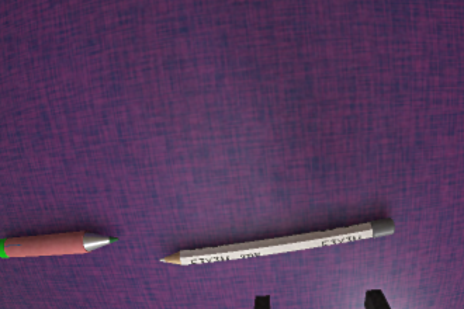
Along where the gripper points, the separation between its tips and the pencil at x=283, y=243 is 36 mm.
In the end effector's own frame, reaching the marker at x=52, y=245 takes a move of 131 mm left, 1 mm up and 31 mm forward.
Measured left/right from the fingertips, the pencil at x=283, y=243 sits 12 mm left.
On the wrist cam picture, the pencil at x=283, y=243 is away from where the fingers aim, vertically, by 5 mm up.
